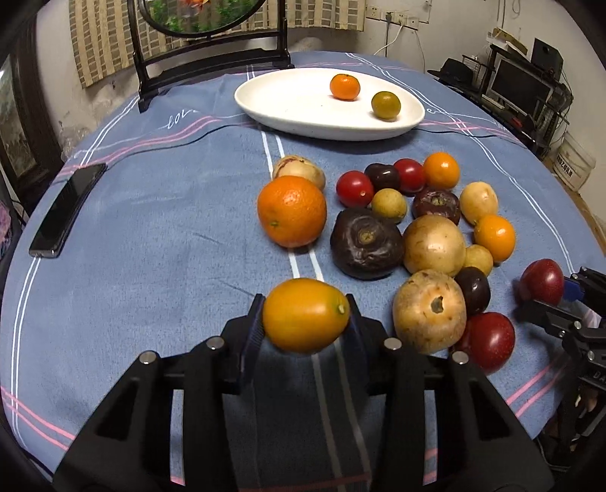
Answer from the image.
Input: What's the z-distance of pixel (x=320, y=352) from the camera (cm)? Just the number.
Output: 11.3
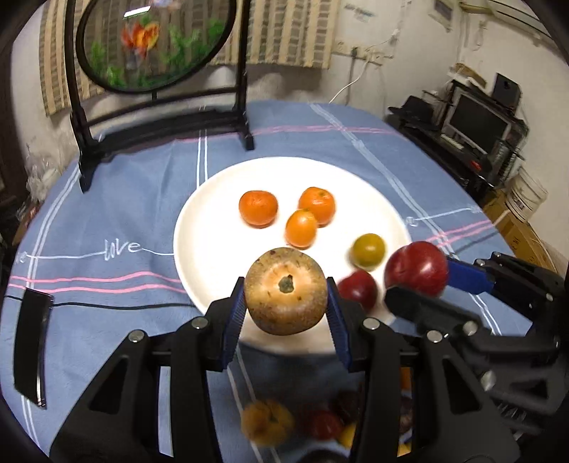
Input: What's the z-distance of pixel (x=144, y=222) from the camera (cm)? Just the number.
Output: 23.7
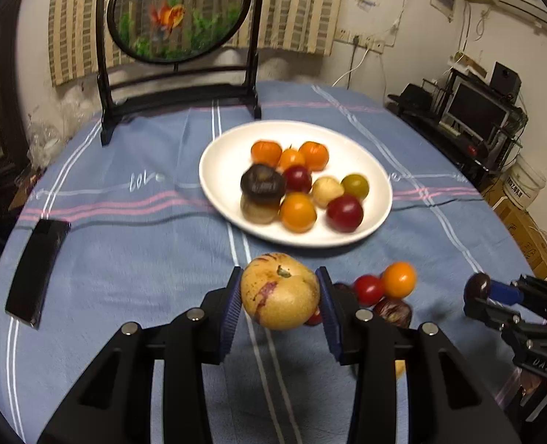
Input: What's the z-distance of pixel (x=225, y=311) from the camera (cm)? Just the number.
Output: 8.3
